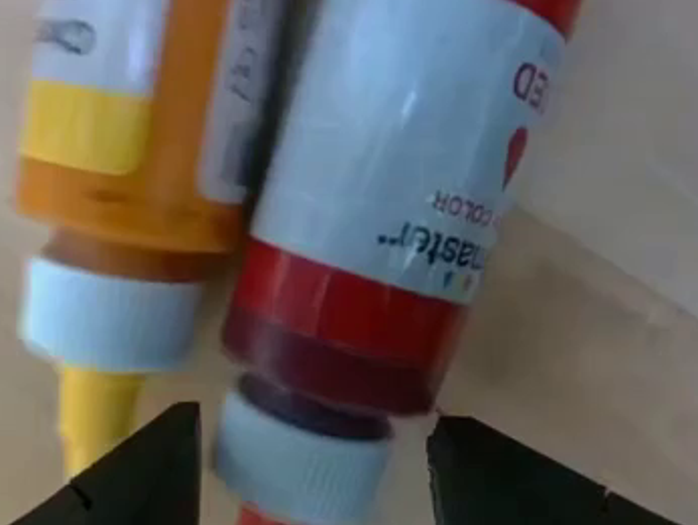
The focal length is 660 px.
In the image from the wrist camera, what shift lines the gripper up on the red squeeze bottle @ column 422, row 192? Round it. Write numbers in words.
One centimetre right; four centimetres up.
